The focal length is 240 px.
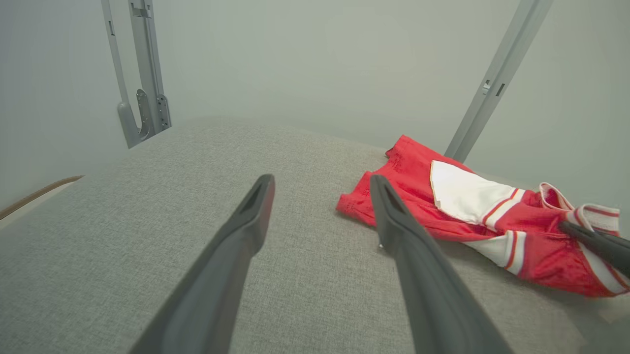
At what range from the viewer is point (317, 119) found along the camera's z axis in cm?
76.5

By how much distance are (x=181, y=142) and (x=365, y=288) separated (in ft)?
1.074

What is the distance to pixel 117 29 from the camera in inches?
24.49

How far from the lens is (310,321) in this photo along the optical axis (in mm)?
183

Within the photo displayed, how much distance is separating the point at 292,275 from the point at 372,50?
0.620 meters

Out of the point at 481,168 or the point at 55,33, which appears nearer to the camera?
the point at 55,33

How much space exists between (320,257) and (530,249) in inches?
7.60

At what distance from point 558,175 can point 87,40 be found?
53.16 inches

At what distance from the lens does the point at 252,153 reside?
1.185ft

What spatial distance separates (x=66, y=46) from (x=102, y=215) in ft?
1.728

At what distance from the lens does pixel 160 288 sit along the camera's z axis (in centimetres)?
18.6

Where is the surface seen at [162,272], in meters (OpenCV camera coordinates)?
(-0.125, 0.086, 0.196)

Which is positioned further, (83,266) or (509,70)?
(509,70)

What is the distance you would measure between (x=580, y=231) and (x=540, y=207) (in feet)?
0.149

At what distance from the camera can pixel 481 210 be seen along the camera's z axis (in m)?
0.264

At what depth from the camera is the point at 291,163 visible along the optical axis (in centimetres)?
35.1

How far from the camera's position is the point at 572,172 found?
0.704 m

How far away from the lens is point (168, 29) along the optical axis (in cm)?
70.6

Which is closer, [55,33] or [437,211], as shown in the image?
[437,211]

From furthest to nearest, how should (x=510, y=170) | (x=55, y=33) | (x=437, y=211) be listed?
(x=510, y=170)
(x=55, y=33)
(x=437, y=211)

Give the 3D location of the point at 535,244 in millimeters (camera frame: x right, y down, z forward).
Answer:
(204, 70, 213)

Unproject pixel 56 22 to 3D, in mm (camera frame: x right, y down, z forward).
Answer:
(-533, -304, 465)

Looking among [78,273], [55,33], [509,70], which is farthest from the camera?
[509,70]
